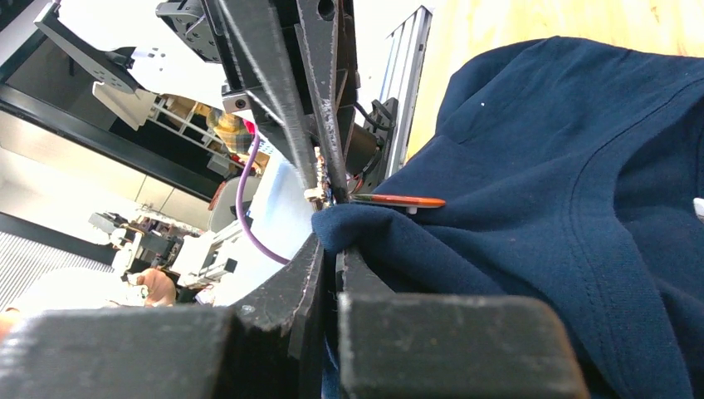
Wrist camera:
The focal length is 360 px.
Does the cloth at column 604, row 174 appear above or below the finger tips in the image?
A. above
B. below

A.

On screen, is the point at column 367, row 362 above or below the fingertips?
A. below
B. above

A.

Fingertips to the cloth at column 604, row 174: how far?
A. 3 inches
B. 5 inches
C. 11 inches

B.

